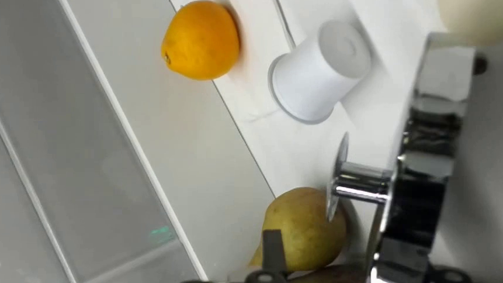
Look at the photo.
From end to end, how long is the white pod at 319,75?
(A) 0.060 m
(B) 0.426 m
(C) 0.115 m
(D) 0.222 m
A
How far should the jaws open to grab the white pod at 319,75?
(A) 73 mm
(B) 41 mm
B
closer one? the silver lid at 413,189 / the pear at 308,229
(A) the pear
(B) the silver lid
B
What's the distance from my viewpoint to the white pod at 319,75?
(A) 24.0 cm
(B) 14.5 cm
A
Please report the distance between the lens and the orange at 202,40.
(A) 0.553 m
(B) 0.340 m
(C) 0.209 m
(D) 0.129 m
B
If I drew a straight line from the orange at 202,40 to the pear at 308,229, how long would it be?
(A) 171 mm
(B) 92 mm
A
